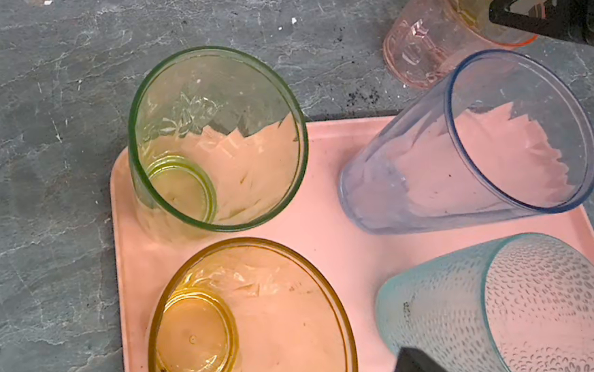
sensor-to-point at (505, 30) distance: 40.9 centimeters
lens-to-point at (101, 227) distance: 30.5 centimeters
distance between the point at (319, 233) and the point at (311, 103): 10.2 centimeters
